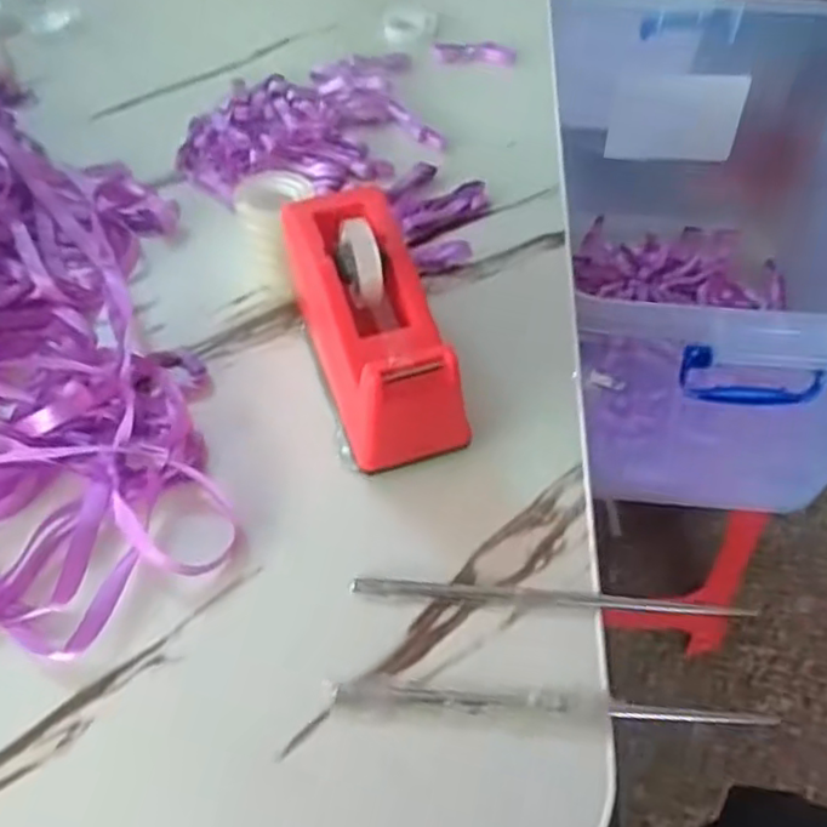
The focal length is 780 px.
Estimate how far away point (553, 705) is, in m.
0.323
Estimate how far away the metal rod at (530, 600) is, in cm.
36.0
